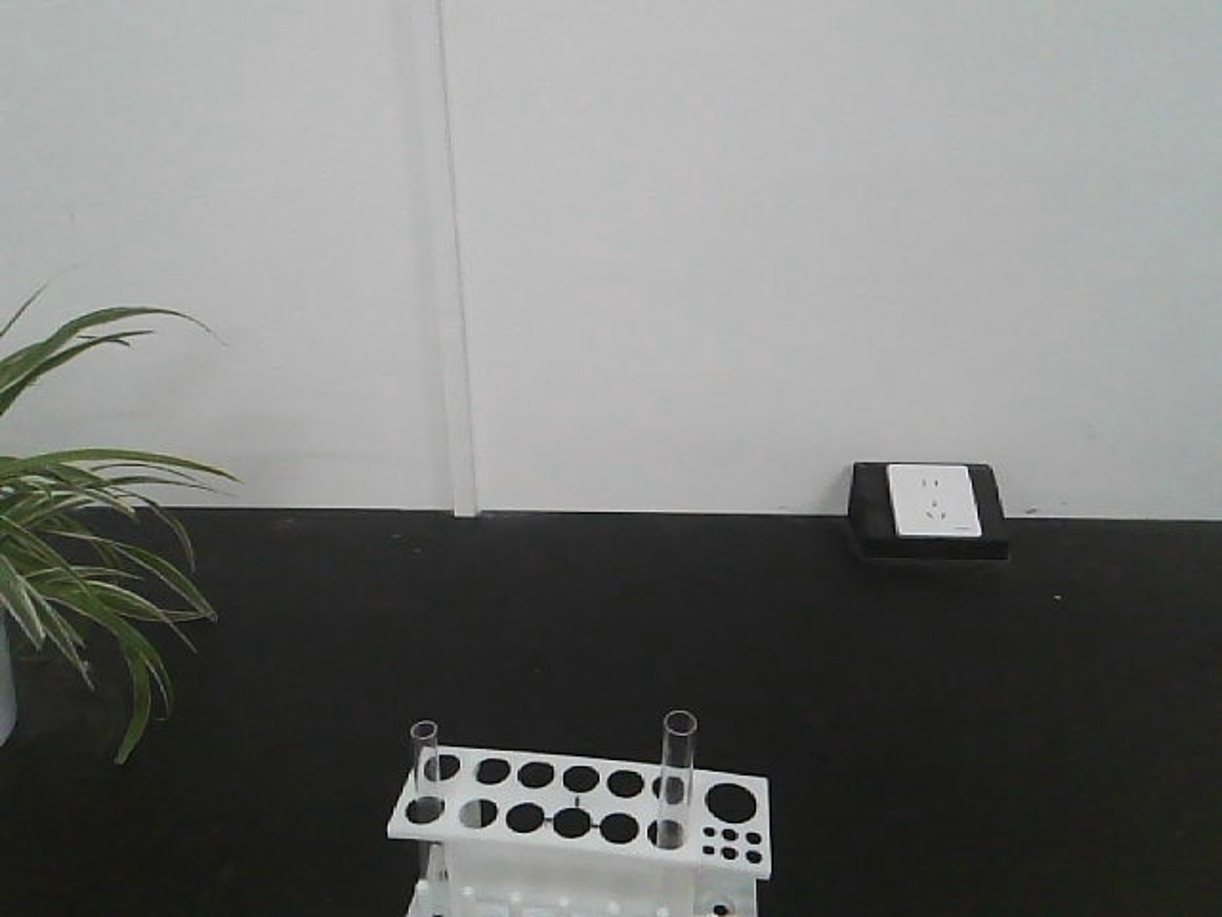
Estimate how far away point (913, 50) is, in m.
0.866
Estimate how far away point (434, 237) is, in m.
0.937
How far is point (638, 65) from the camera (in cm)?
87.5
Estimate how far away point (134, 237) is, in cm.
96.2
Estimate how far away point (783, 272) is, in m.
0.951
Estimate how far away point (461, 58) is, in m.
0.879
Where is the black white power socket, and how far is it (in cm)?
(900, 511), 98.7 cm
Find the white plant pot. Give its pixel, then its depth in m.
(6, 623), 0.702 m
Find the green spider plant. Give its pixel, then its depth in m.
(77, 524), 0.804 m
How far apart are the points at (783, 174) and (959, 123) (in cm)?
17.0
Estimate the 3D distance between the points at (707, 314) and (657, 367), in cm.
7.8
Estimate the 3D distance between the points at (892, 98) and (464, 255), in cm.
43.9
